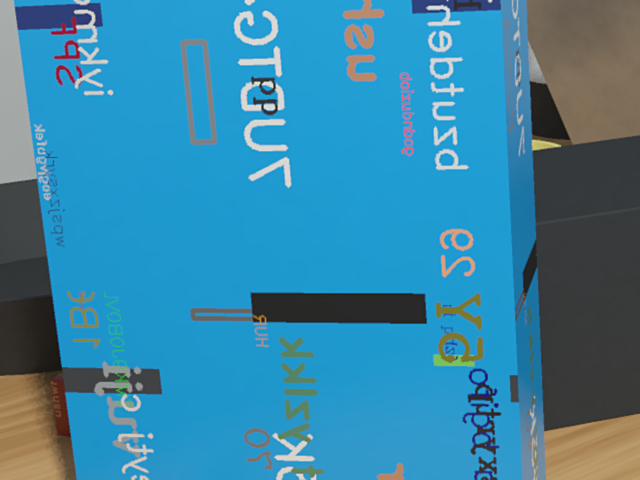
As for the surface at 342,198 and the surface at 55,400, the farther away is the surface at 55,400.
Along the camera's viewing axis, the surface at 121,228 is 52.3 cm out.
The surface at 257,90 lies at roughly 49.7 cm from the camera.
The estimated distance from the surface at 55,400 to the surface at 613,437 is 23.4 cm.
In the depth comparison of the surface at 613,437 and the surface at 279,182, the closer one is the surface at 279,182.
